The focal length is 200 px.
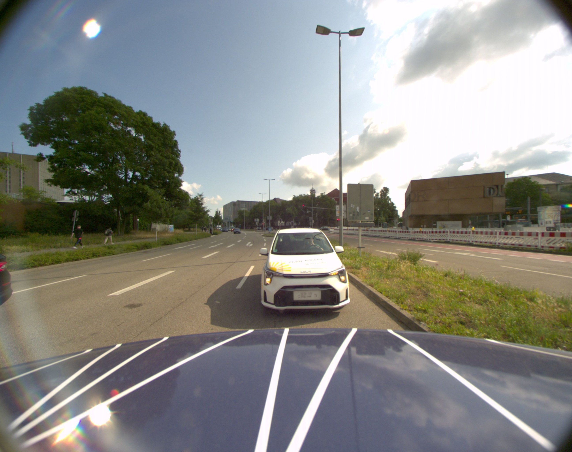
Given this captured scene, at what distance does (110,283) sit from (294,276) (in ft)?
22.5

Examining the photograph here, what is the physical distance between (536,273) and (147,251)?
21.3 meters

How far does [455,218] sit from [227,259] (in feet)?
105

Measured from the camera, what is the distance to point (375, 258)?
32.5ft

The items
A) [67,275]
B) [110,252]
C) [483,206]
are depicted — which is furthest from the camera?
[483,206]

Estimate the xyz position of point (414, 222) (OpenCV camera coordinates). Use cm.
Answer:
(1916, -91, 3009)

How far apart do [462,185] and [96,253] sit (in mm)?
35814

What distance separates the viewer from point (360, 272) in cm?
647

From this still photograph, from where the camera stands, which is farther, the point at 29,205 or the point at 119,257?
the point at 29,205

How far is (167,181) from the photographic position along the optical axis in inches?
1068

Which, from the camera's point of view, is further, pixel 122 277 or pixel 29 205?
pixel 29 205

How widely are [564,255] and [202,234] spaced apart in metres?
34.0

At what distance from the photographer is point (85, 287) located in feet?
20.4

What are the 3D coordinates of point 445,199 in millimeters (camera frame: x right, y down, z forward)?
(20084, -3586, 25419)

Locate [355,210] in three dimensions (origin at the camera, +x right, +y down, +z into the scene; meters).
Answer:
(2.94, -0.77, 8.63)

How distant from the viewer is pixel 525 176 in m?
77.9

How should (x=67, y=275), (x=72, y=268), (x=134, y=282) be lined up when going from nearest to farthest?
(x=134, y=282), (x=67, y=275), (x=72, y=268)

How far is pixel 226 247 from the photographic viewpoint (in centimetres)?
1727

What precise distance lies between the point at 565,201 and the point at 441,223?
89.4 metres

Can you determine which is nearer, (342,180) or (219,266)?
(219,266)

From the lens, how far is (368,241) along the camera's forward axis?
2114 centimetres

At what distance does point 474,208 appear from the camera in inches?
952

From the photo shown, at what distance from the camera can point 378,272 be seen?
6758 mm
